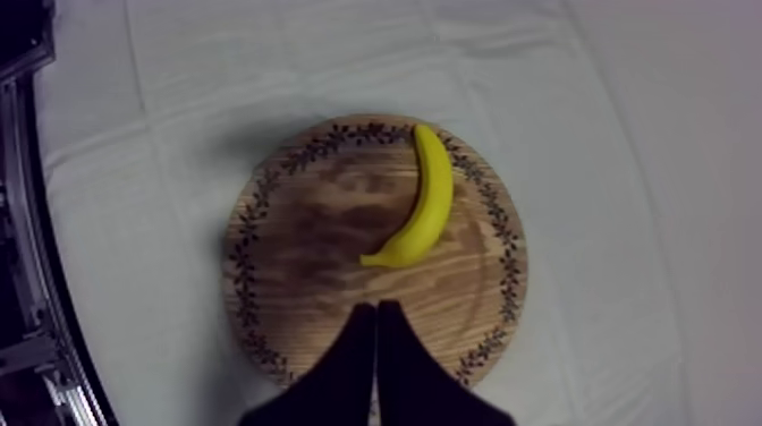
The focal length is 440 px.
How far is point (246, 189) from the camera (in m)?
0.402
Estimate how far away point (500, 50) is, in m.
0.491
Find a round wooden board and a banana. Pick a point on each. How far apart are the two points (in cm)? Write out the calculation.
Round wooden board: at (307, 262), depth ≈ 41.5 cm
Banana: at (425, 203), depth ≈ 41.5 cm
Gap across the image ≈ 12.5 cm
Depth gap = 41.5 − 41.5 = 0.0 cm
Distance = √(gap across the image² + depth gap²) = √(12.5² + 0.0²) = 12.5 cm
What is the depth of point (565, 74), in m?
0.509
